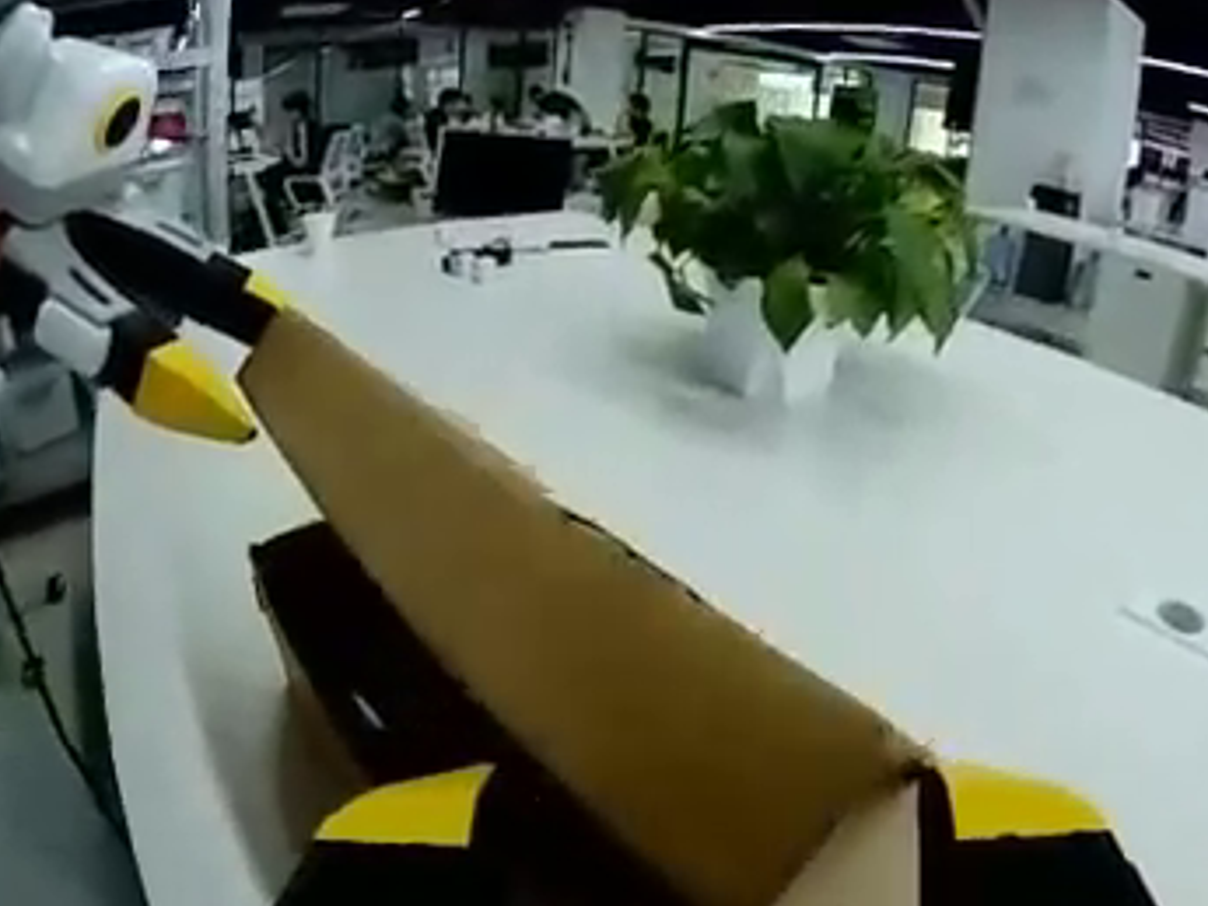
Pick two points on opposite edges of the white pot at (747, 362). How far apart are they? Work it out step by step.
True size ~ 13.7 cm
Opposite edges: (709, 317), (828, 377)
Size in the image = sqrt((828 - 709)**2 + (377 - 317)**2) = 133 px
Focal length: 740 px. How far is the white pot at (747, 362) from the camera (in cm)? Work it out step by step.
Distance from the camera = focal length * true size / size in the image = 740 * 13.7 / 133 = 76.2 cm
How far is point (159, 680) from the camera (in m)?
0.31
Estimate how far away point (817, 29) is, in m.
5.69
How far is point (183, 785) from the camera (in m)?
0.26
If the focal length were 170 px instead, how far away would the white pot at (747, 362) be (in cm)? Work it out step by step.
Distance from the camera = focal length * true size / size in the image = 170 * 13.7 / 133 = 17.5 cm
